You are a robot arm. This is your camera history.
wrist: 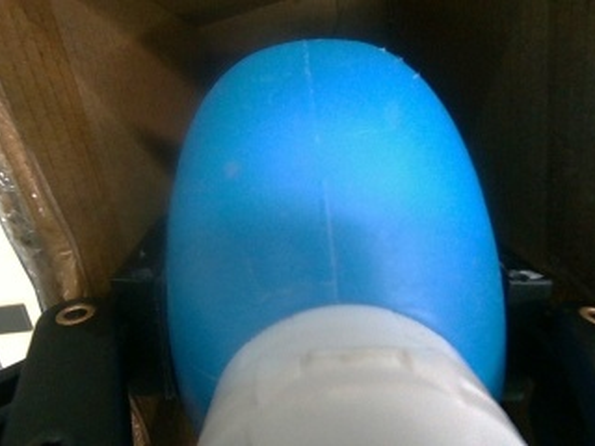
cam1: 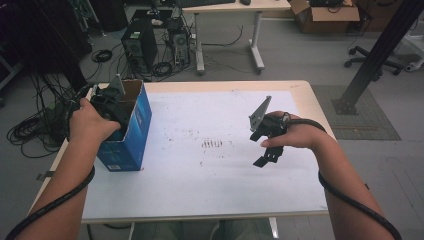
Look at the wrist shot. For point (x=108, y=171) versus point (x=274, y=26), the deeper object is point (x=274, y=26).
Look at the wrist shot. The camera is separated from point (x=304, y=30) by 19.9 cm.
